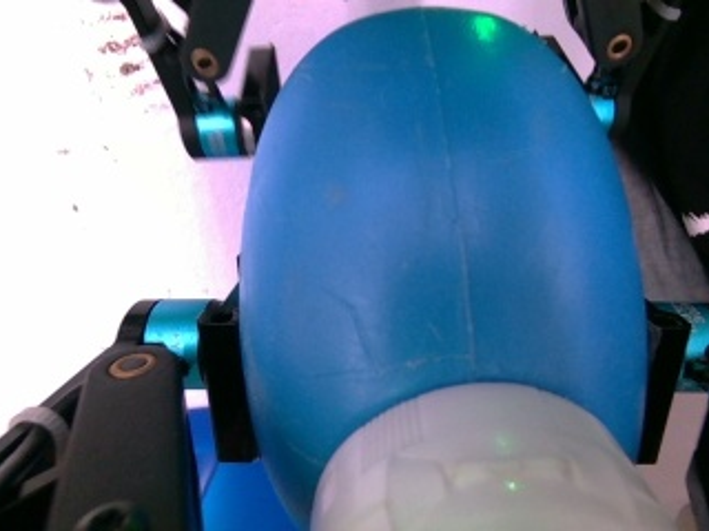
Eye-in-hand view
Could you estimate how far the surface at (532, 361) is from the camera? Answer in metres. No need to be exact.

0.07

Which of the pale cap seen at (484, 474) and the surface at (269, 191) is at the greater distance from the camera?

surface at (269, 191)

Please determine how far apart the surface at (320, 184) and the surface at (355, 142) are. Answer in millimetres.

8

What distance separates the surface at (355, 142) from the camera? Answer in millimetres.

73

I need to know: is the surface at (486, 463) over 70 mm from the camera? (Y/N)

N

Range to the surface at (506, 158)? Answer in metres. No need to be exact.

0.07

